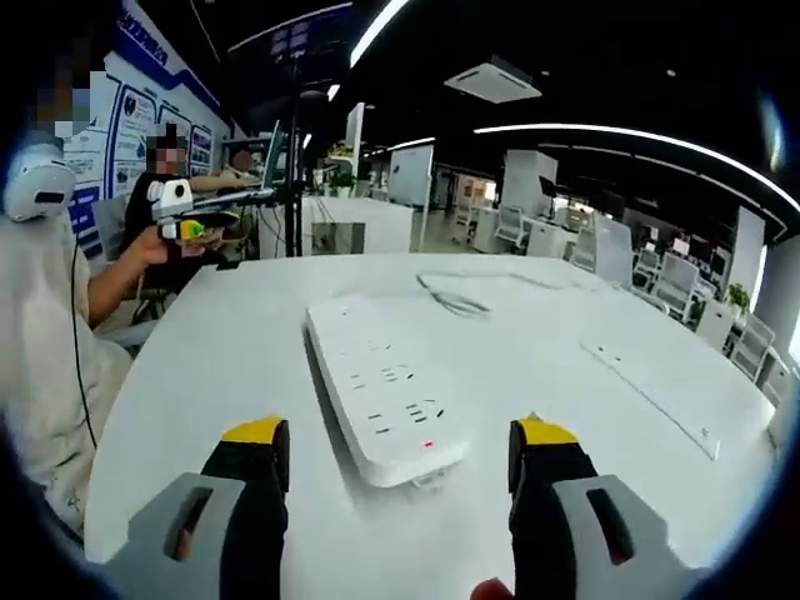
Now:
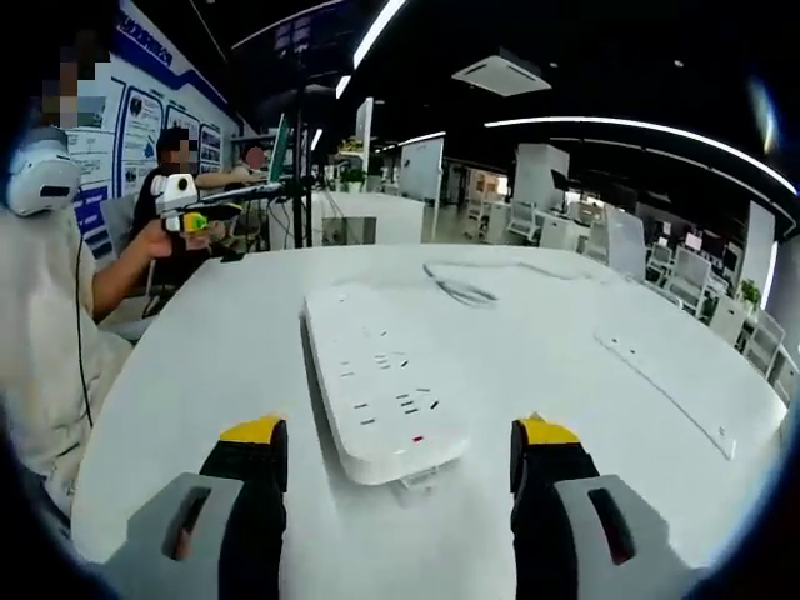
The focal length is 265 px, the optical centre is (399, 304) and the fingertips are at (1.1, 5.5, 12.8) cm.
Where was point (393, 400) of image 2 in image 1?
[403, 410]
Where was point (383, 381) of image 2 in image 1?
[392, 393]
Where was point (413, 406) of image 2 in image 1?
[421, 415]
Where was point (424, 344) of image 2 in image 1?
[422, 354]
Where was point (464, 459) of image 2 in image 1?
[465, 462]
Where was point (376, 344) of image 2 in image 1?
[382, 357]
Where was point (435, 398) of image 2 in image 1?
[440, 407]
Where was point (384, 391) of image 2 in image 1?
[394, 402]
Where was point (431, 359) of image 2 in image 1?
[430, 370]
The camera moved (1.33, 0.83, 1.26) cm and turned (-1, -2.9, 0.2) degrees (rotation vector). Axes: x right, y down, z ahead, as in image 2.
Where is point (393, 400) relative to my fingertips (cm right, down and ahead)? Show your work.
Match in image 1: (403, 410)
Lens distortion: small
With the camera's turn undone = (403, 410) rotated by (1, 2.9, -0.2) degrees = (417, 405)
Shift in x = 417 - 393 = 24 px
Pixels from centre = 417 - 399 = 18 px
Depth = (focal length * move right - pixels from centre * move ahead) / shift = (265 * 1.33 - 18 * 1.26) / 24 = (352.45 - 22.68) / 24 = 329.77 / 24 = 13.7 cm
Right of the camera ≈ -0.3 cm
Down from the camera ≈ 5.3 cm
From the fingertips = (right, down, depth) - fingertips = (-0.3, 5.3, 13.7) - (1.1, 5.5, 12.8) = (-1.4, -0.2, 0.9) cm
Between the fingers? maybe
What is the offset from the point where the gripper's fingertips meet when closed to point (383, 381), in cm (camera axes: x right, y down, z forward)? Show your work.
Match in image 1: (392, 393)
Lens distortion: small
With the camera's turn undone = (392, 393) rotated by (1, 2.9, -0.2) degrees = (406, 388)
Shift in x = 406 - 383 = 23 px
Pixels from centre = 406 - 399 = 7 px
Depth = (focal length * move right - pixels from centre * move ahead) / shift = (265 * 1.33 - 7 * 1.26) / 23 = (352.45 - 8.82) / 23 = 343.63 / 23 = 14.9 cm
Right of the camera ≈ -0.9 cm
Down from the camera ≈ 4.5 cm
From the fingertips = (right, down, depth) - fingertips = (-0.9, 4.5, 14.9) - (1.1, 5.5, 12.8) = (-2.0, -1.0, 2.1) cm
Between the fingers? no
